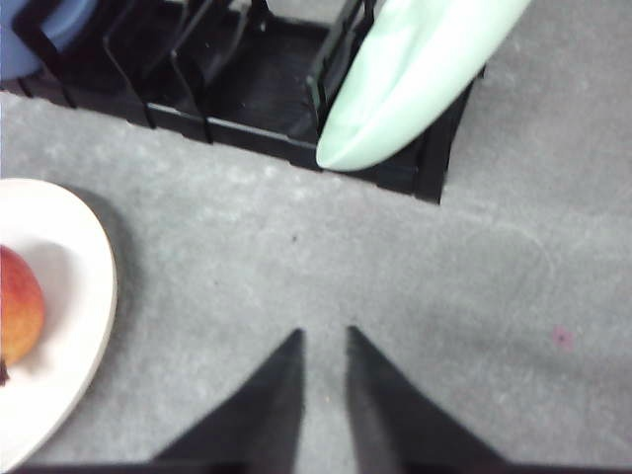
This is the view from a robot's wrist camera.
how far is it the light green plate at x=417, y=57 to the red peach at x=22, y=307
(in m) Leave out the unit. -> 0.240
